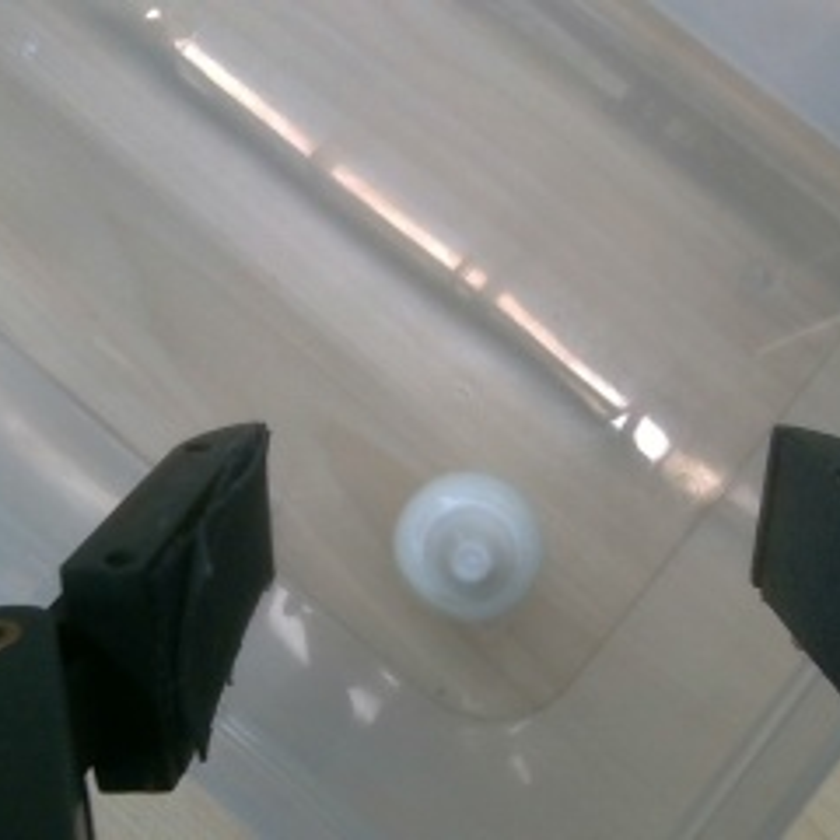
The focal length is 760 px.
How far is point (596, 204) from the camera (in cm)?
21.5
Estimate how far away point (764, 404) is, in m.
0.209
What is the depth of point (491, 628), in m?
0.205
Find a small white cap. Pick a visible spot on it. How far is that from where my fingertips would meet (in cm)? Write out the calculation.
Where the fingertips would meet: pixel (503, 464), depth ~ 11.2 cm
Small white cap: pixel (467, 540), depth ~ 20.7 cm
Forward = object depth - fingertip depth = 20.7 - 11.2 = 9.5 cm
Right of the fingertips ~ -0.2 cm
Down from the fingertips ~ 2.6 cm
Total distance = sqrt(forward**2 + right**2 + down**2) = sqrt(9.5**2 + (-0.2)**2 + 2.6**2) = 9.9 cm
